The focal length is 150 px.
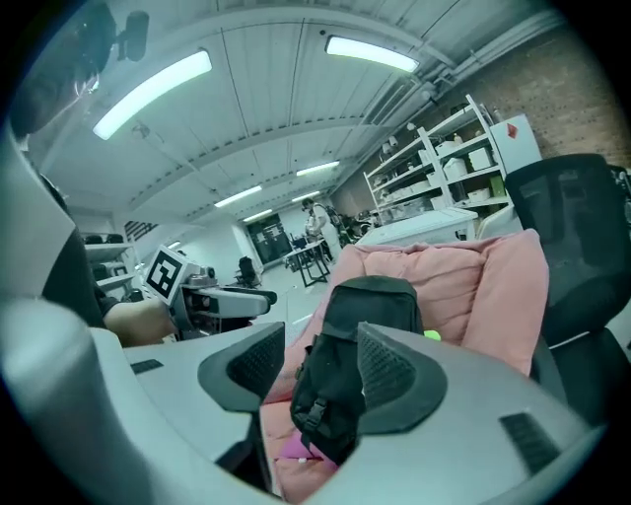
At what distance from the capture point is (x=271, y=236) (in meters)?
5.131

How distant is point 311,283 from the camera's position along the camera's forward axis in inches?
120.75

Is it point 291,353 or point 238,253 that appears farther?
point 238,253

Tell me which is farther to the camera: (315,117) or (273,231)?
(273,231)

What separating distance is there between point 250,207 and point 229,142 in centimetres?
288.5

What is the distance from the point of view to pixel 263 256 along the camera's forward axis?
5.117 m

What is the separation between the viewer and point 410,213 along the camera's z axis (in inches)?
112.90

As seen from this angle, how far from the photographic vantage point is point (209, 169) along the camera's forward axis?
7.837 ft

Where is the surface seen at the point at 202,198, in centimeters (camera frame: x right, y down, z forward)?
(-309.2, -140.6, 330.7)

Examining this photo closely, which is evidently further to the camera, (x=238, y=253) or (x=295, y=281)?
(x=238, y=253)

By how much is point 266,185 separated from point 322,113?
2.702 metres

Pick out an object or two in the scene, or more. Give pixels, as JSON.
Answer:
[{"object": "backpack", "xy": [365, 316]}]

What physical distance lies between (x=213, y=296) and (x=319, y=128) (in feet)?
10.697

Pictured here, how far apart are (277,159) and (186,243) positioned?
13.687 feet

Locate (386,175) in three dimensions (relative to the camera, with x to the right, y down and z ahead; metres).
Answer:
(1.782, -1.934, 3.348)

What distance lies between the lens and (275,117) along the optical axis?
1913 millimetres

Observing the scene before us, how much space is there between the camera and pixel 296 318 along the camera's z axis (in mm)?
2004

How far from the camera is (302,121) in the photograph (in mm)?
2242
